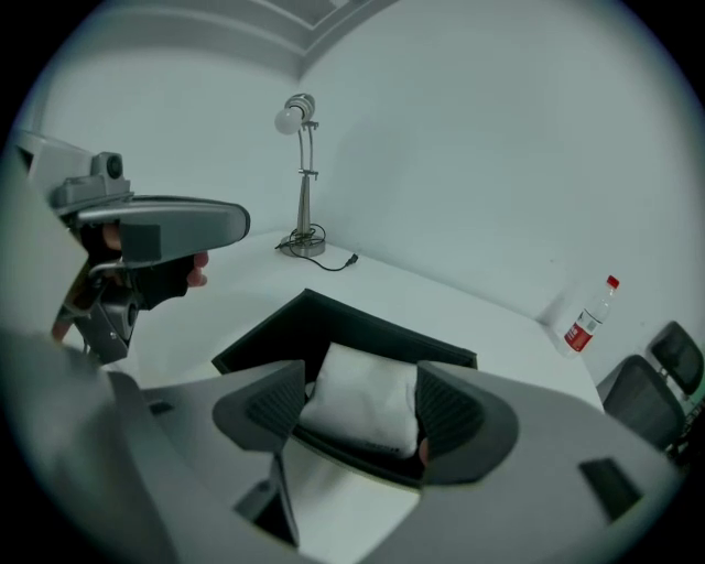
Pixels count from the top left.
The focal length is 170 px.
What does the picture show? A gripper's jaws are around a white cloth-like item in a black open box on a white table, with another hand-held gripper, a lamp, a bottle and chairs also in view.
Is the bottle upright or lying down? Upright
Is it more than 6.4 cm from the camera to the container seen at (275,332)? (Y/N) Y
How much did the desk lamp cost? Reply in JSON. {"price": null, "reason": "can't tell from the photo"}
